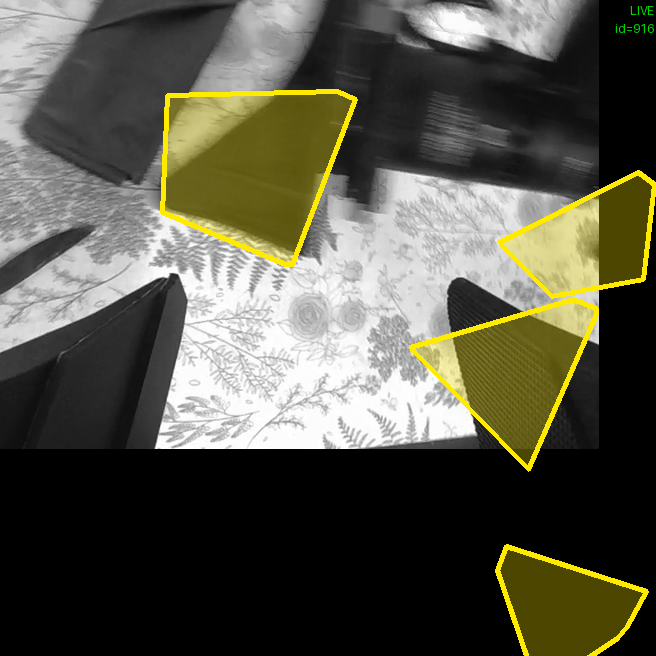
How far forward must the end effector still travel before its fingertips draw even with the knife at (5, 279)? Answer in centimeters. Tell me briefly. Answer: Estimated 9.4 centimetres.
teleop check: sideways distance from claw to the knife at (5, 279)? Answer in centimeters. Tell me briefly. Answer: Approximately 20.5 centimetres to the left.
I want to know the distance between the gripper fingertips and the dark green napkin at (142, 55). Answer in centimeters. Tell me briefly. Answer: Approximately 28.0 centimetres.
